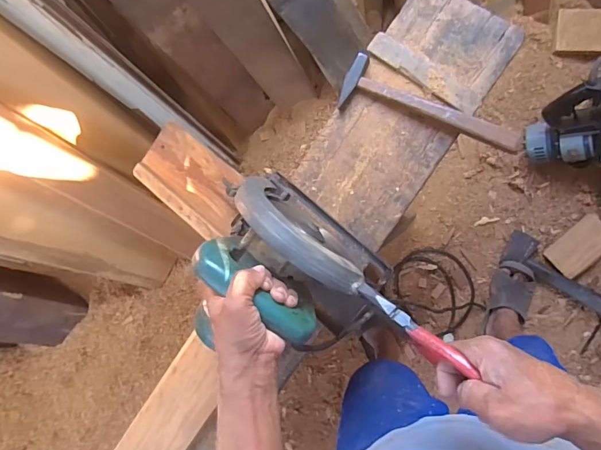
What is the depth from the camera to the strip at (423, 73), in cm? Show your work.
Edges: (371, 40), (479, 106)
Physical size across the view ≈ 19.7 cm
Size in the image = √((479 − 371)² + (106 − 40)²) = 127 px
Focal length ≈ 410 px
Distance = focal length × physical size / size in the image = 410 × 19.7 / 127 = 63.6 cm
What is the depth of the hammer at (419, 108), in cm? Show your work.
Edges: (341, 90), (522, 137)
Physical size across the view ≈ 28.8 cm
Size in the image = √((522 − 341)² + (137 − 90)²) = 187 px
Distance = focal length × physical size / size in the image = 410 × 28.8 / 187 = 63.1 cm
